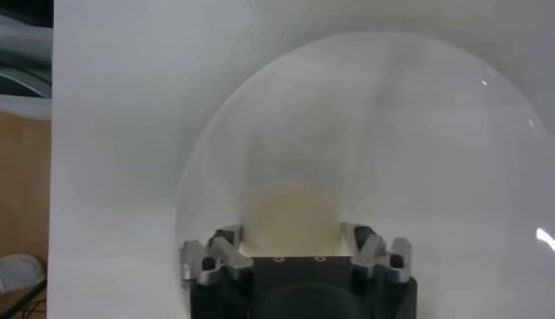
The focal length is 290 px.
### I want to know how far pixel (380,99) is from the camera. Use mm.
225 mm.

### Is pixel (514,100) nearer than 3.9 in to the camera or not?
No.

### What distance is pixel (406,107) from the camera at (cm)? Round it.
23 cm.

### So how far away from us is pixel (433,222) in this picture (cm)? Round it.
24 cm.

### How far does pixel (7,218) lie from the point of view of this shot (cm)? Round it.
92 cm.

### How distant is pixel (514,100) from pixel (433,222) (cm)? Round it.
12 cm.

